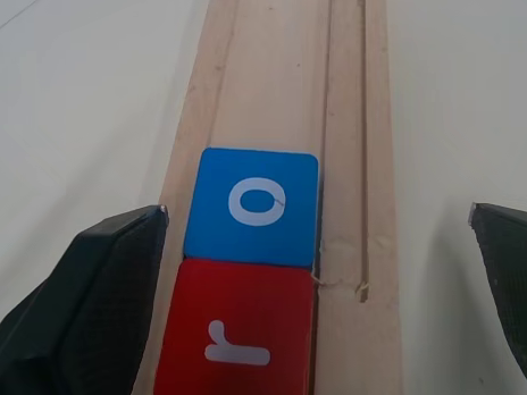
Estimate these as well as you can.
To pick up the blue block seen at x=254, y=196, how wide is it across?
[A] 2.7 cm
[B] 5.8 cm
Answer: A
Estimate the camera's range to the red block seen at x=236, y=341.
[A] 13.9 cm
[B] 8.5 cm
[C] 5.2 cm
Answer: B
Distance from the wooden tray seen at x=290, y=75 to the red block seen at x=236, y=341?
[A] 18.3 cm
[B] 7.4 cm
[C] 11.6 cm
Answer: B
